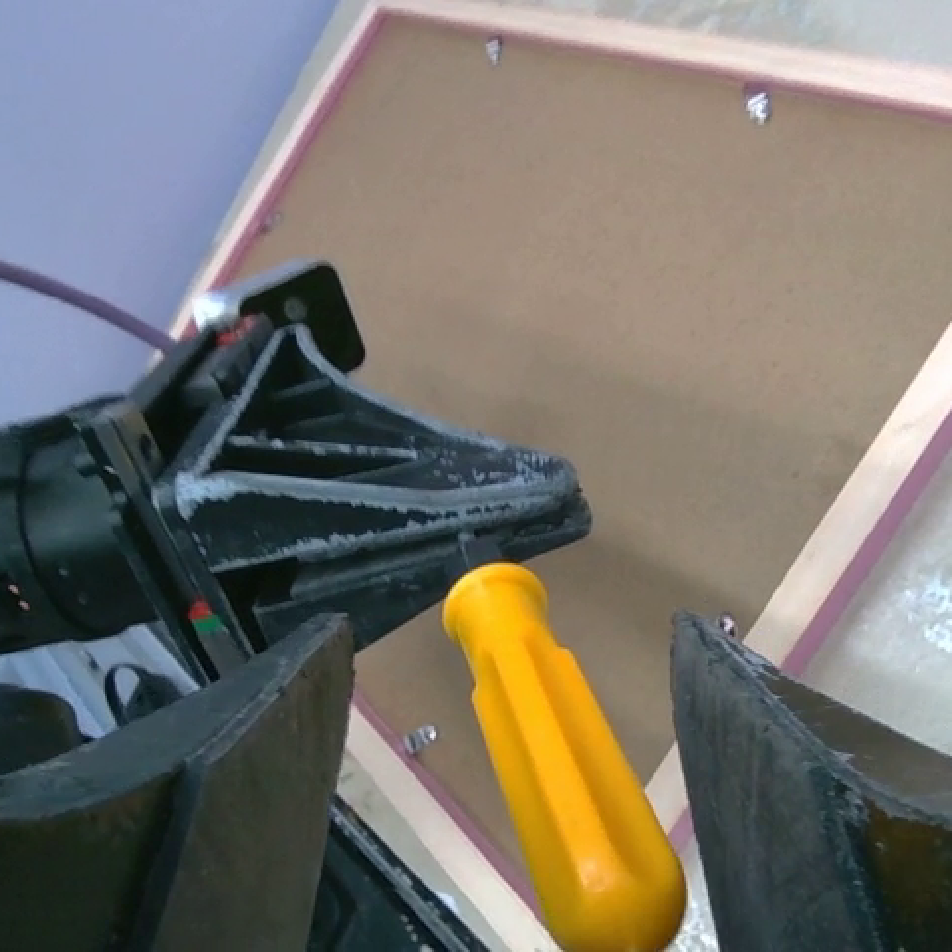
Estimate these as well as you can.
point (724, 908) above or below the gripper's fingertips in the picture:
below
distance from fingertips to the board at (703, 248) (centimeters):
25.3
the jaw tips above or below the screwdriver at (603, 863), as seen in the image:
above
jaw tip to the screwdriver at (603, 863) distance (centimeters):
5.2
